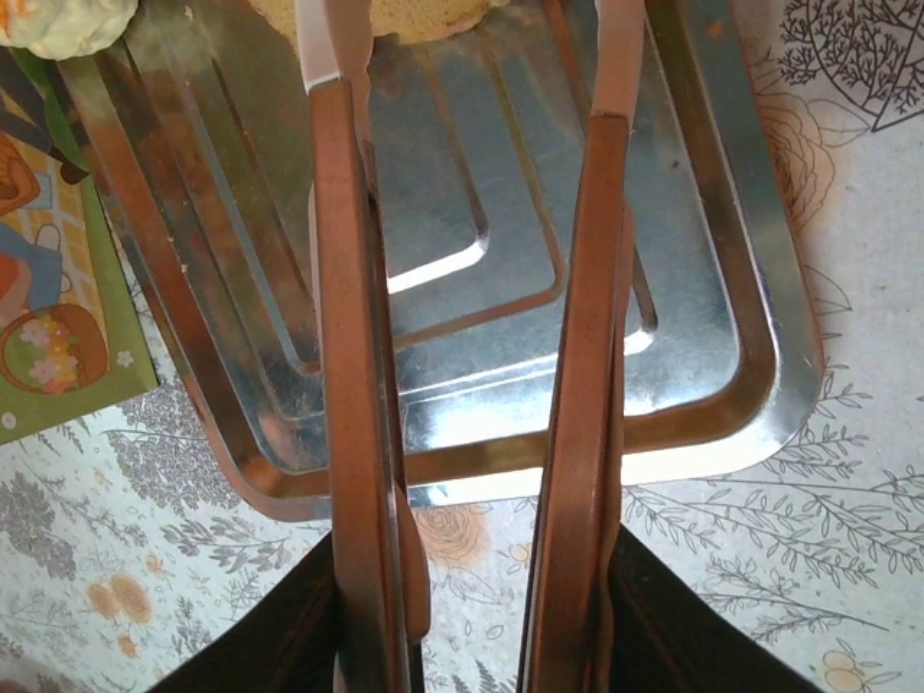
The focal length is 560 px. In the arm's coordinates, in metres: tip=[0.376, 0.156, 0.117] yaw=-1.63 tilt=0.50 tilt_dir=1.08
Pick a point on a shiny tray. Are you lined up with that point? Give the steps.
Shiny tray: pixel (708, 363)
Where the gripper would land: (475, 540)
Error right in the picture ~ 0.029 m
Error up in the picture ~ 0.006 m
Picture right, in the arm's axes = (cos(yaw), sin(yaw)) = (cos(-1.63), sin(-1.63)) = (-0.059, -0.998)
Picture up, in the arm's axes = (-sin(yaw), cos(yaw)) = (0.998, -0.059)
Move = error right * picture right + error up * picture up = 0.029 * (-0.059, -0.998) + 0.006 * (0.998, -0.059) = (0.004, -0.029) m
Target = tip + move = (0.376, 0.156) + (0.004, -0.029) = (0.380, 0.127) m
Distance to move = sqrt(0.004**2 + (-0.029)**2) = 0.029 m
Lined up (within 0.02 m)? 0.029 >= 0.02, so no
